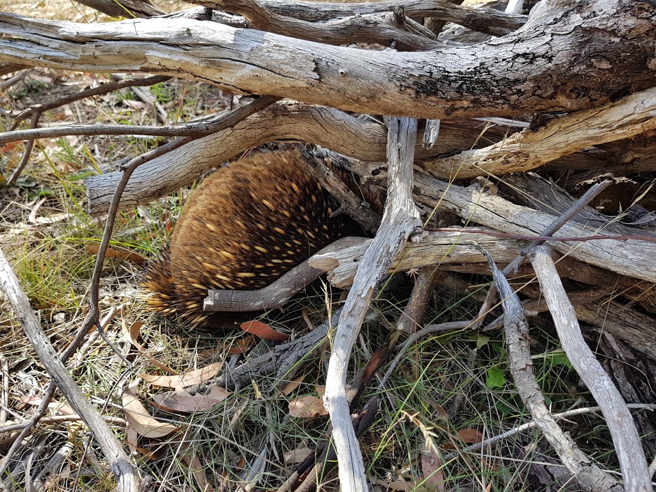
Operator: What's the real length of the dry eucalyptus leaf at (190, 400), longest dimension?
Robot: 123 mm
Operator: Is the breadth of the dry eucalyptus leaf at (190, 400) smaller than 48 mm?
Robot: yes
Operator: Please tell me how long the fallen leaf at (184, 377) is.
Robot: 124 mm
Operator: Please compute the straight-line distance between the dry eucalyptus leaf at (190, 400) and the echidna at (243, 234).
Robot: 295 mm
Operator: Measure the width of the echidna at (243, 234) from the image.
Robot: 211 mm
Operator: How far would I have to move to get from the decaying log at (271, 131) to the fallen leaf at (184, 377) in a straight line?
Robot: 423 mm
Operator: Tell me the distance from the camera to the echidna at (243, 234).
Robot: 1252 mm
